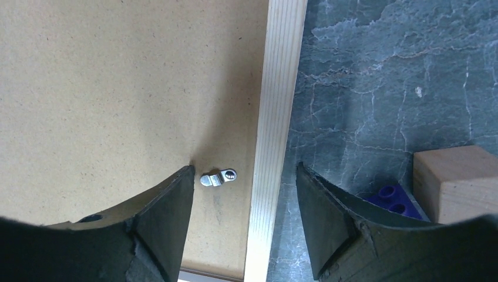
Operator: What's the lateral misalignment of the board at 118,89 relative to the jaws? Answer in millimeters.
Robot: 72 mm to the left.
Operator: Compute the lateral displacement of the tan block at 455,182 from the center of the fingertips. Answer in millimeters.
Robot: 92 mm to the right.
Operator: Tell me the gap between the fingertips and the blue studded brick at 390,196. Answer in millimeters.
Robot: Approx. 81 mm.
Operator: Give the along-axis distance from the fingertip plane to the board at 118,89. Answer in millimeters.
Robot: Approx. 32 mm.
